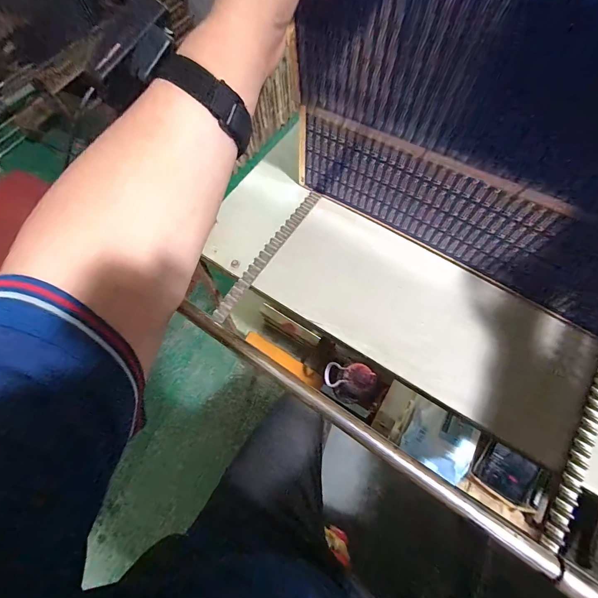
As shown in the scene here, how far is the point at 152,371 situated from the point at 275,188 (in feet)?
3.181

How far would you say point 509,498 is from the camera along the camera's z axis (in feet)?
1.724

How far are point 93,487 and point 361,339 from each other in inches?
12.71

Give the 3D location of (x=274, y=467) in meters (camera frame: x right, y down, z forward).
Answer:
(-0.045, 0.299, 0.567)

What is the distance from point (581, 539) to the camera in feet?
1.660

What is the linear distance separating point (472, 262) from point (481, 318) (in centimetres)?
7.9

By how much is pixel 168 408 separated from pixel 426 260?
105.7 centimetres

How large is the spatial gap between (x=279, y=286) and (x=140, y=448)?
98.1 centimetres

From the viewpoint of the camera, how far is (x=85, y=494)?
192 millimetres

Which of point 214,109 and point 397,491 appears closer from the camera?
point 214,109

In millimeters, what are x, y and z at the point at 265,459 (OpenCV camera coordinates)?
(-64, 296, 590)

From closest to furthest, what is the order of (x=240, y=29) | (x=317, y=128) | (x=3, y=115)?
(x=240, y=29) → (x=317, y=128) → (x=3, y=115)

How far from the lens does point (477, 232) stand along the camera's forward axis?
0.393 meters

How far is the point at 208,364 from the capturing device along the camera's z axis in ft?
4.018

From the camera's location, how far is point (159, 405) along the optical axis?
1154mm

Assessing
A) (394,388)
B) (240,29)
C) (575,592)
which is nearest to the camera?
(575,592)

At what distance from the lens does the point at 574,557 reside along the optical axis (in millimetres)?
501

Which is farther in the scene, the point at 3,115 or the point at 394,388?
the point at 3,115

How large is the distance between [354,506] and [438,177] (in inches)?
43.64

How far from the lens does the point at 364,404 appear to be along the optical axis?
0.844 metres

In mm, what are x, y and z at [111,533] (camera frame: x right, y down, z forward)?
(-602, 749, 1018)

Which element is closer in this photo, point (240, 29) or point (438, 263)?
point (240, 29)

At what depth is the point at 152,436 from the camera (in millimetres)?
1087
